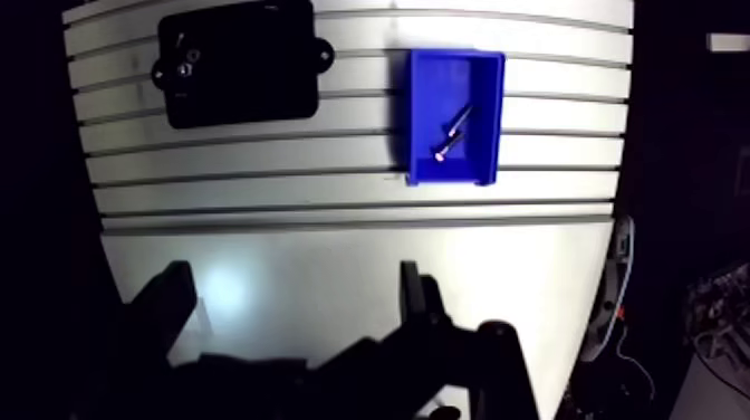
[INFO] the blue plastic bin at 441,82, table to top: 66 millimeters
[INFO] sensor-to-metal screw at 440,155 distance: 526 millimeters
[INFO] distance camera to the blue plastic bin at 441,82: 501 millimeters
